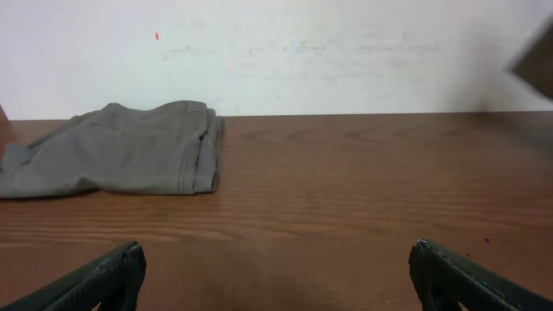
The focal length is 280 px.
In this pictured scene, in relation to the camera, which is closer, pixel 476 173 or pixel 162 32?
pixel 476 173

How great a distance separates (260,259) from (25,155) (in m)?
0.383

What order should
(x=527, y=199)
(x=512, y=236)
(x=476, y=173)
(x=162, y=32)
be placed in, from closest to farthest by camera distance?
(x=512, y=236) < (x=527, y=199) < (x=476, y=173) < (x=162, y=32)

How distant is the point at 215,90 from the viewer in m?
0.583

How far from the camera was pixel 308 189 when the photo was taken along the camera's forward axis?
395mm

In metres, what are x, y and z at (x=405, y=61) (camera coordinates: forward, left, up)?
(0.564, -0.257, 0.191)

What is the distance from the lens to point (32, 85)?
0.563 metres

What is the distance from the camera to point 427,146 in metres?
0.498

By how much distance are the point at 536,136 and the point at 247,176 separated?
0.557 meters

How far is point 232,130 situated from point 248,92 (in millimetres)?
94

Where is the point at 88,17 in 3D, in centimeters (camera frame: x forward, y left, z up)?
(50.6, 34.6, 25.3)

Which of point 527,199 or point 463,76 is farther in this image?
point 463,76

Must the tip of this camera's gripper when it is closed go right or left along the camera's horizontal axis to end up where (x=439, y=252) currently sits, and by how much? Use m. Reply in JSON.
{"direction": "right", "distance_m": 0.048}

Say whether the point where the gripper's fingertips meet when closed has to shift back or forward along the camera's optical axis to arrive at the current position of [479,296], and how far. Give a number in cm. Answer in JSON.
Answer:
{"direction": "back", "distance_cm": 3.1}

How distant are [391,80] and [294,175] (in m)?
0.325

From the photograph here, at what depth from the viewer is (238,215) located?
0.351m

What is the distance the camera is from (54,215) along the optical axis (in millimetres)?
351

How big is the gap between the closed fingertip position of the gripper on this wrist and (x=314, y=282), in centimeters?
20.1

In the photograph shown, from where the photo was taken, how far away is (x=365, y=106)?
2.005ft

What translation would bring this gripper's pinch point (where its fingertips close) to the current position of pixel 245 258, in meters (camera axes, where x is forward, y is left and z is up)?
(0.201, 0.034, -0.075)

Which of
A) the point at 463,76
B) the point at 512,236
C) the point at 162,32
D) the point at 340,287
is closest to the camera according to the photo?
the point at 340,287

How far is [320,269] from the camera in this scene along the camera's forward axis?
11.19 inches

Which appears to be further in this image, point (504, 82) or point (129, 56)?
point (504, 82)

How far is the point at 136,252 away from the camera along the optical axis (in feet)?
0.295

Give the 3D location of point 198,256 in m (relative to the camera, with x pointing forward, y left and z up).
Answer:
(0.298, 0.086, -0.107)

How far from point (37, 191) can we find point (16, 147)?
0.118 metres

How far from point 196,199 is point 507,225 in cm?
39.0
